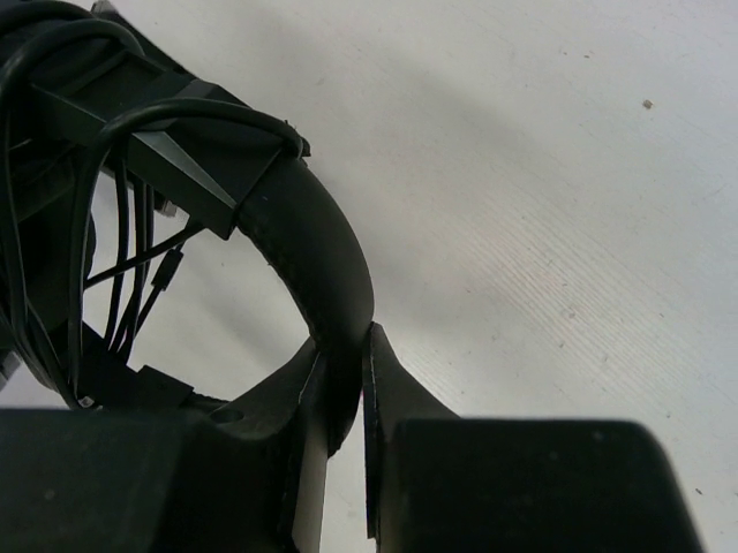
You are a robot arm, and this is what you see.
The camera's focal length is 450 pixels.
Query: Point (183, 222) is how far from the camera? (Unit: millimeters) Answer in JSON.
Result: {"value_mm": 417}
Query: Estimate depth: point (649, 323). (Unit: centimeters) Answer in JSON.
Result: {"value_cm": 31.2}
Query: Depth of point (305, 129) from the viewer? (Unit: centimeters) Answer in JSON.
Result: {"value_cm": 39.0}
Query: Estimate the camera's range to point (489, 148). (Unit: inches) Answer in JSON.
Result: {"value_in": 13.6}
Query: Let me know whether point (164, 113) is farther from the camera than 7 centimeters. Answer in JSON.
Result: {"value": true}
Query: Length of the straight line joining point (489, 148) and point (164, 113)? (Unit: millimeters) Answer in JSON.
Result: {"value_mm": 298}
